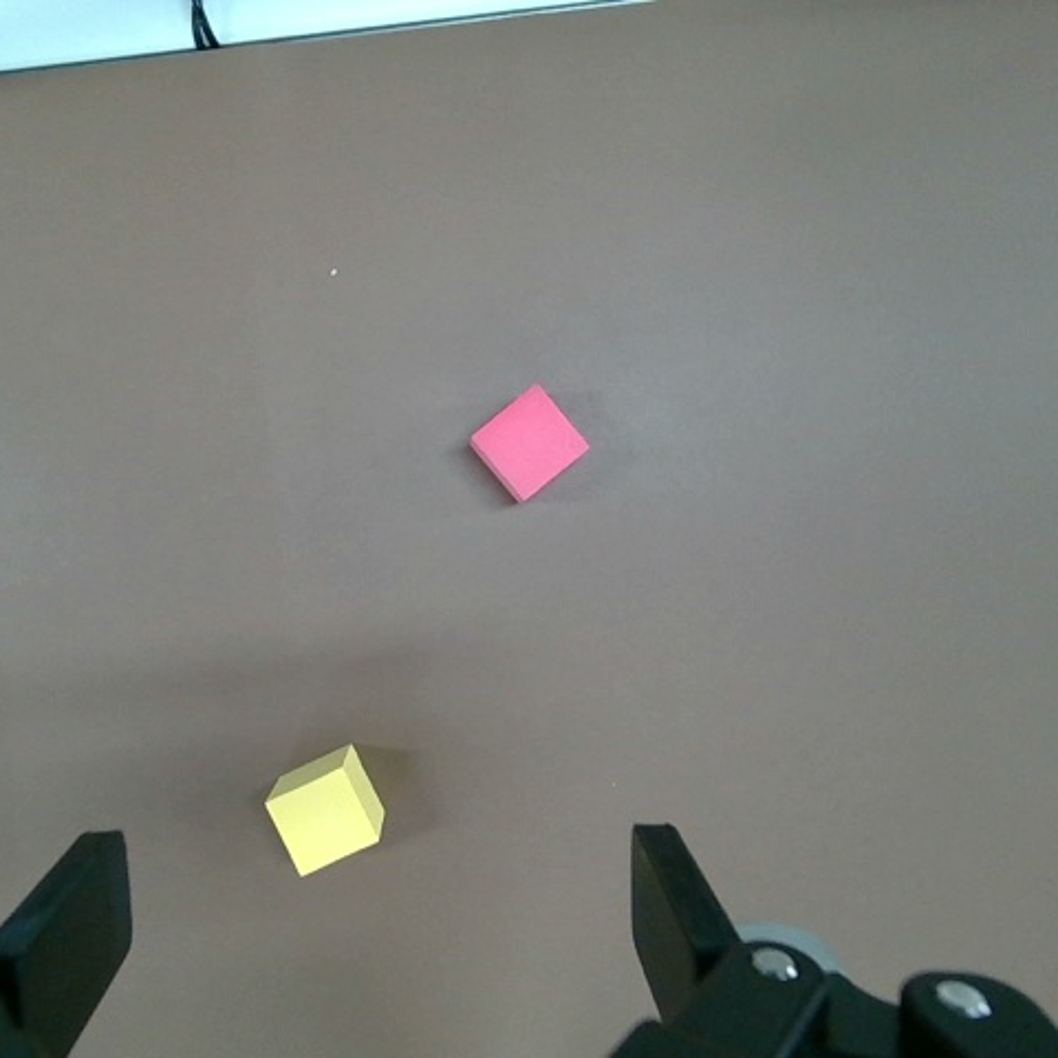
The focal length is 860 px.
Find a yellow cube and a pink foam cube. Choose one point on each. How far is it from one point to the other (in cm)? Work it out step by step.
Yellow cube: pixel (327, 810), depth ≈ 60.1 cm
Pink foam cube: pixel (527, 446), depth ≈ 59.2 cm
Gap in the image plane ≈ 29.1 cm
Depth gap = 60.1 - 59.2 = 0.9 cm
Straight-line distance = √(gap in the image plane² + depth gap²) = √(29.1² + 0.9²) = 29.1 cm
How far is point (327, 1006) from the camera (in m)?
0.666
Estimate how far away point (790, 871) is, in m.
0.651
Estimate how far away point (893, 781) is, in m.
0.647
